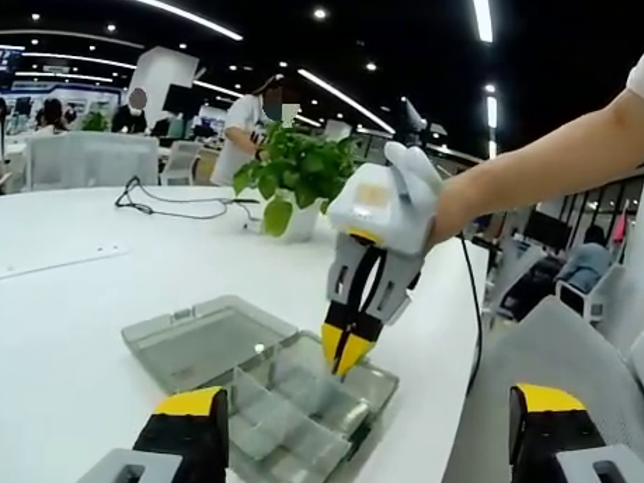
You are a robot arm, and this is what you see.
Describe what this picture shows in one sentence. In an office, a person's arm holds a white and grey gripper with yellow tips over an open, clear compartment box on a white table, with a potted plant and people behind it.
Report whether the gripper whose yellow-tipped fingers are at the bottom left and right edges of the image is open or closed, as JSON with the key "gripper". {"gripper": "open"}
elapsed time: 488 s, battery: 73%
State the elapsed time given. 488 s
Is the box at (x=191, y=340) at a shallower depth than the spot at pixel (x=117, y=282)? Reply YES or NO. YES.
